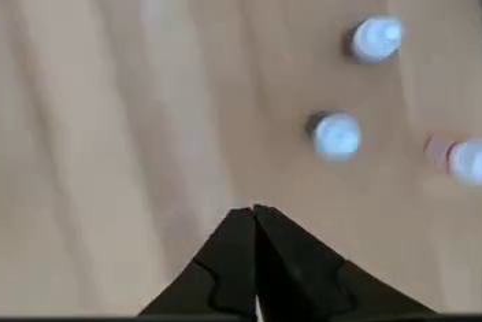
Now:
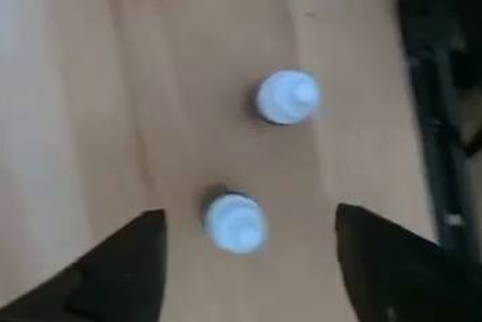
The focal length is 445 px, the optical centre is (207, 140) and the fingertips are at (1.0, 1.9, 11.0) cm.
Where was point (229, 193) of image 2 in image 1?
[331, 113]
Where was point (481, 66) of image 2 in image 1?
out of view
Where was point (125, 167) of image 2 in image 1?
[247, 102]
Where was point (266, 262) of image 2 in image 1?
[362, 165]
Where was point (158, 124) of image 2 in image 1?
[271, 65]
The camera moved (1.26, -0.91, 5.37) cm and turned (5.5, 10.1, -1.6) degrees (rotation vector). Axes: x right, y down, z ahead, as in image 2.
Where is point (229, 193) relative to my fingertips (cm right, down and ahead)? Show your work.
Same point in image 1: (331, 113)
Lens distortion: small
Corrected for the turn = (331, 113) rotated by (-5.5, -10.1, 1.6) degrees = (250, 158)
Disparity in y = 158 − 193 = -35 px
Pixels from centre = 158 − 140 = 18 px
Depth = (focal length × move down − pixels from centre × move ahead) / disparity = (445 × (-0.91) − 18 × 5.37) / (-35) = (-404.95 − 96.66) / (-35) = -501.61 / (-35) = 14.3 cm
Right of the camera = (x − centre x) × depth / focal length = (229 − 207) × 14.3 / 445 = 0.7 cm
Down from the camera = (y − centre y) × depth / focal length = (193 − 140) × 14.3 / 445 = 1.7 cm
From the fingertips = (right, down, depth) − fingertips = (0.7, 1.7, 14.3) − (1.0, 1.9, 11.0) = (-0.3, -0.2, 3.3) cm
Would the fingertips close on that exact spot? no
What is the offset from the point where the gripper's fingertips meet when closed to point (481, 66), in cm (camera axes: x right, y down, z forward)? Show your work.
Same point in image 1: out of view, so can't triangulate
Estimated depth ≈ 16.4 cm
Right of the camera = (x − centre x) × depth / focal length = (481 − 207) × 16.4 / 445 = 10.1 cm
Down from the camera = (y − centre y) × depth / focal length = (66 − 140) × 16.4 / 445 = -2.7 cm
From the fingertips = (right, down, depth) − fingertips = (10.1, -2.7, 16.4) − (1.0, 1.9, 11.0) = (9.1, -4.6, 5.4) cm
Would the fingertips close on that exact spot? no
